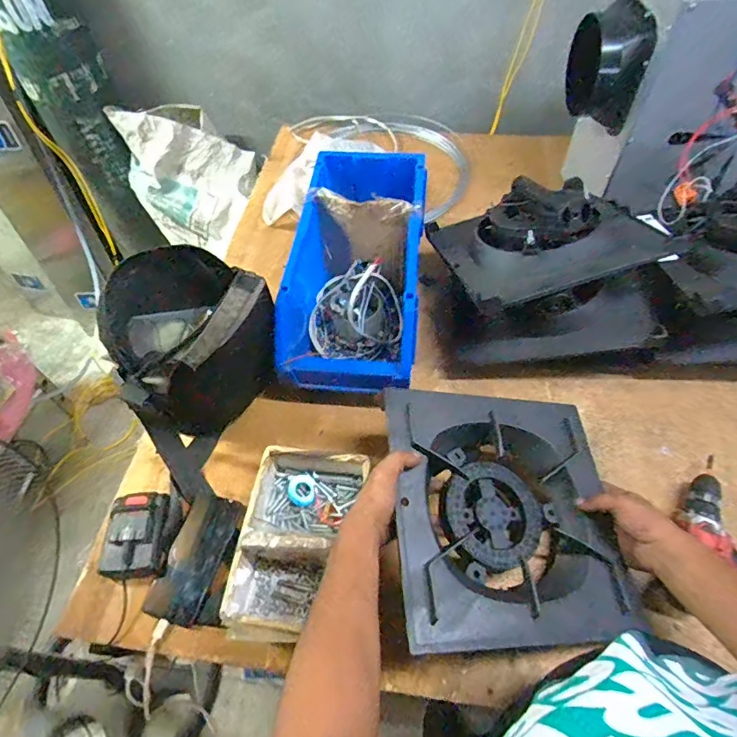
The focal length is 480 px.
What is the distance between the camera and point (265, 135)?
1.476 meters

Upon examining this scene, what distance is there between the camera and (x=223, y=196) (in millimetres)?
1431

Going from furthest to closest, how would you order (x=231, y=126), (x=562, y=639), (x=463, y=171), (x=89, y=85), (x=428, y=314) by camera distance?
(x=231, y=126) → (x=89, y=85) → (x=463, y=171) → (x=428, y=314) → (x=562, y=639)

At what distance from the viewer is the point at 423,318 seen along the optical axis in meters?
0.793

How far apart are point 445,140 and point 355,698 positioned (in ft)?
3.824

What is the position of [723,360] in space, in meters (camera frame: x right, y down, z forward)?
(0.550, -0.013, 0.740)

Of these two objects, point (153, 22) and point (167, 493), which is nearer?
point (167, 493)

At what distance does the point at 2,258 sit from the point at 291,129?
4.574 feet

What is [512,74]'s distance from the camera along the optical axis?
118.5cm

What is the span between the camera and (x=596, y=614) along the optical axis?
53.2cm

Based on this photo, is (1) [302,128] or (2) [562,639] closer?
(2) [562,639]

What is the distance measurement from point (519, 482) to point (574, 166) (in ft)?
2.561

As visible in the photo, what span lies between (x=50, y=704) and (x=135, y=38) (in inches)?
71.53

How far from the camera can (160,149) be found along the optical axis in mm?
1364

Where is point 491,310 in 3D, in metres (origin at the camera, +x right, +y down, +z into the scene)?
(0.191, -0.090, 0.744)

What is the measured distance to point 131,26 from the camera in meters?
1.312

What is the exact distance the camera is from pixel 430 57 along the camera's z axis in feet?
3.862

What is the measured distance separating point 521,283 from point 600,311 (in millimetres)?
126

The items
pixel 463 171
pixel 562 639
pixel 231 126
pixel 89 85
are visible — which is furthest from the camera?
pixel 231 126

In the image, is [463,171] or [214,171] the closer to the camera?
[463,171]

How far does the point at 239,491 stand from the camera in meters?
0.696

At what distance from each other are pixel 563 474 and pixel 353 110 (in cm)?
119.2

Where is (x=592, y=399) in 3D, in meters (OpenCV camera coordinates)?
(0.359, 0.049, 0.764)
